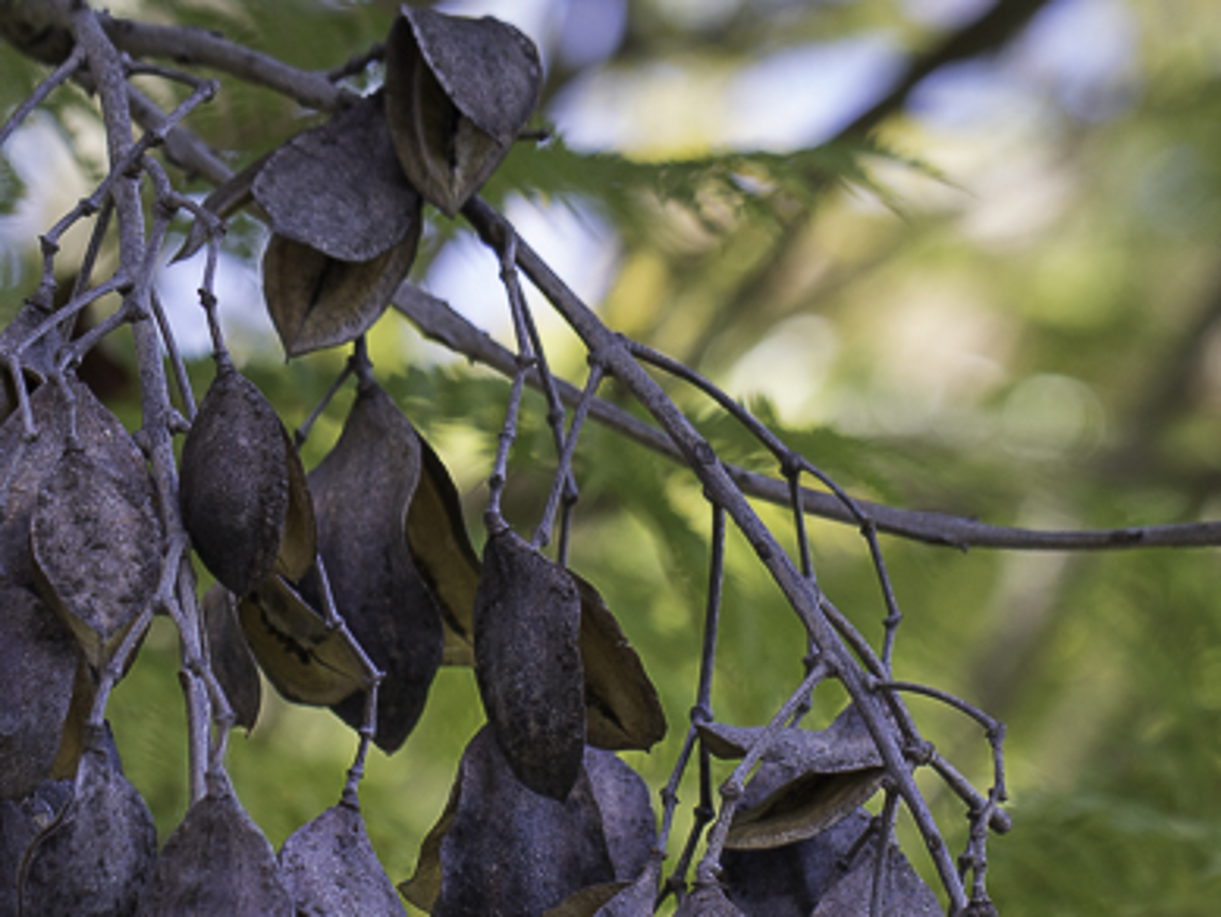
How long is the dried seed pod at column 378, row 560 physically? 60 mm
